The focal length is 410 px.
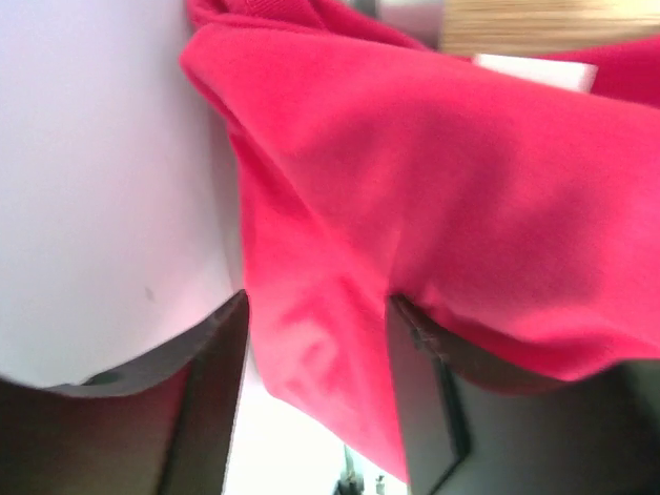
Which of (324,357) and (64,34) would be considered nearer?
(64,34)

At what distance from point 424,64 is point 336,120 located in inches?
0.99

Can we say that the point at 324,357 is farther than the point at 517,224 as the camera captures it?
Yes

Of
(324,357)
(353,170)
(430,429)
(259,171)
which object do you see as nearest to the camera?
(430,429)

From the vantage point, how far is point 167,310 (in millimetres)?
142

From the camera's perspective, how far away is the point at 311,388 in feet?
0.61

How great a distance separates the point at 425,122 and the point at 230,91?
0.180ft

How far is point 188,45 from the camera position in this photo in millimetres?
117

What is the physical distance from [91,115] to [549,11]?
0.372ft

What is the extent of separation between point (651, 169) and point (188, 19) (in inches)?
4.86

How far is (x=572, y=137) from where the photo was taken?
8.4 cm

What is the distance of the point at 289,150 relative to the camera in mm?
115

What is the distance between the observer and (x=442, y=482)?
0.08m

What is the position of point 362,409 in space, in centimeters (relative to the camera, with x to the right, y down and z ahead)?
(1.3, 6.6, 16.9)

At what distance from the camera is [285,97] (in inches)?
4.36

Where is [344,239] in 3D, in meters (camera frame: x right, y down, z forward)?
(0.004, -0.003, 0.127)

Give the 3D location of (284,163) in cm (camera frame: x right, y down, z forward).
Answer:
(-1.3, -2.4, 11.8)

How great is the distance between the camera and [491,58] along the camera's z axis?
100 millimetres

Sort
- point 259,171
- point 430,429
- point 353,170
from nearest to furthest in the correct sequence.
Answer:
point 430,429 → point 353,170 → point 259,171

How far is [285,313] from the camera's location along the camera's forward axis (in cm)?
16.9

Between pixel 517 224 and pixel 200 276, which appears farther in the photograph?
pixel 200 276

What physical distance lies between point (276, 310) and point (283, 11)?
10.8 centimetres

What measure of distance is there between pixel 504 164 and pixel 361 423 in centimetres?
12.6
